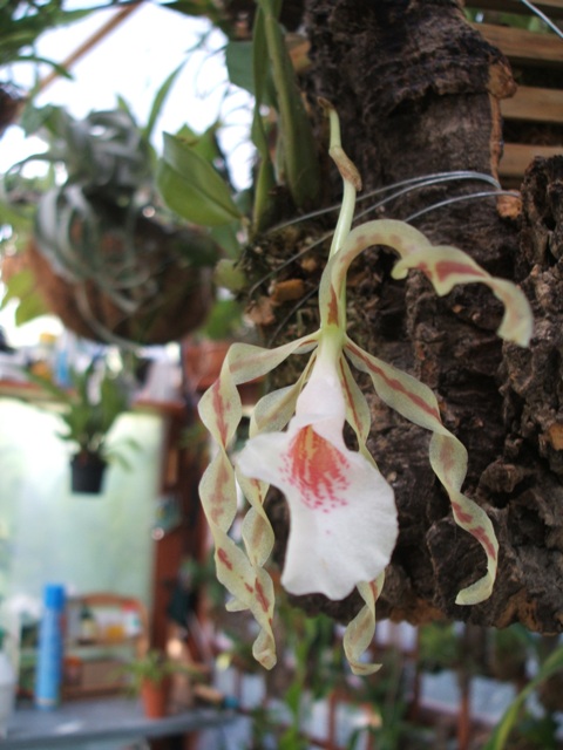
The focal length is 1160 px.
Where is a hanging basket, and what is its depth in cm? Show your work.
Pixel: (128, 286)
Opposite edges: (39, 288), (210, 284)
Span in pixels = √((210 − 39)² + (288 − 284)²) = 171 px
Real span ≈ 25.5 cm
Distance = focal length × real span ÷ span in pixels = 1160 × 25.5 ÷ 171 = 173.0 cm
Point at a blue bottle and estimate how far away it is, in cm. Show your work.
Pixel: (51, 648)
Opposite edges: (46, 708), (54, 584)
Span in pixels = √((54 − 46)² + (708 − 584)²) = 124 px
Real span ≈ 24.1 cm
Distance = focal length × real span ÷ span in pixels = 1160 × 24.1 ÷ 124 = 225.5 cm
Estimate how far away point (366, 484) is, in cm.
72.1
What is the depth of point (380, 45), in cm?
92.6
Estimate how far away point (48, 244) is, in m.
1.616
